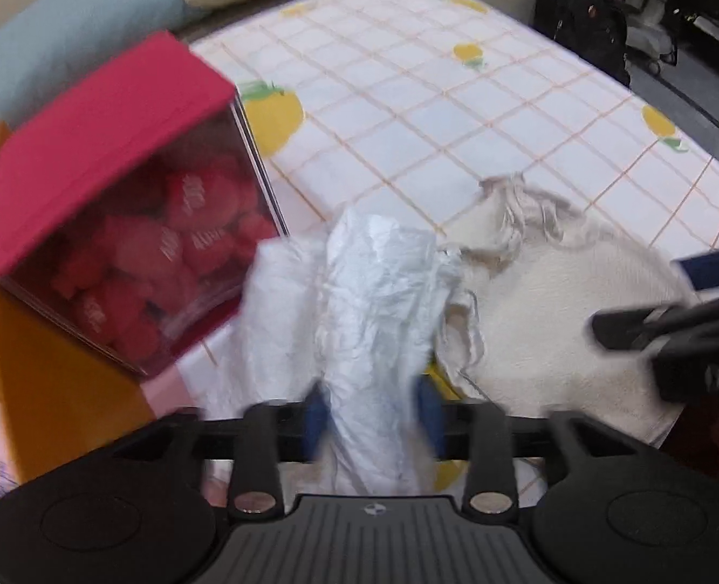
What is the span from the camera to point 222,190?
163 millimetres

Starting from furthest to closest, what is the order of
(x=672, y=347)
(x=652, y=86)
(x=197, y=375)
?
(x=652, y=86) → (x=197, y=375) → (x=672, y=347)

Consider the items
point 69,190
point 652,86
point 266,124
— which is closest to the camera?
point 69,190

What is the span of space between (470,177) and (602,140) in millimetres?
127

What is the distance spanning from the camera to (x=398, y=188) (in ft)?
0.832

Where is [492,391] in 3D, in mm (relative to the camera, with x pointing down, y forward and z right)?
(49, 186, 65)

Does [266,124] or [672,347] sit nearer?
[672,347]

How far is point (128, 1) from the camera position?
14.30 inches

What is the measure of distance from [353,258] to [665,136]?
0.321 meters

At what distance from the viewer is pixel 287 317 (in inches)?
6.22

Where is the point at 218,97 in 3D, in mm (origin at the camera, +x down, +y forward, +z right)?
(-70, 128, -52)

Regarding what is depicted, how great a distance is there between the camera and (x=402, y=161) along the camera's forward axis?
0.265 meters

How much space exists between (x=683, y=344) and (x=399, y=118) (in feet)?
0.849

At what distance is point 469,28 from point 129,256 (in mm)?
403

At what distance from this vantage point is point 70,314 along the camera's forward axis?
0.478 feet

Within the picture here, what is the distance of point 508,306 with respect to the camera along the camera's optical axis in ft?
0.677

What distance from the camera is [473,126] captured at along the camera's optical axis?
27.8cm

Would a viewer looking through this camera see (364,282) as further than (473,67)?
No

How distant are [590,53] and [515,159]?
2.164 ft

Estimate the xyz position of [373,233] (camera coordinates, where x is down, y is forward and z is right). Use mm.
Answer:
(-22, 151, 5)

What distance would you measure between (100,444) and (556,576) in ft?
0.498

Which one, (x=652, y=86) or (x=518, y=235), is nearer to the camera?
(x=518, y=235)

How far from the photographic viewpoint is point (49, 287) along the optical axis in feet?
0.424
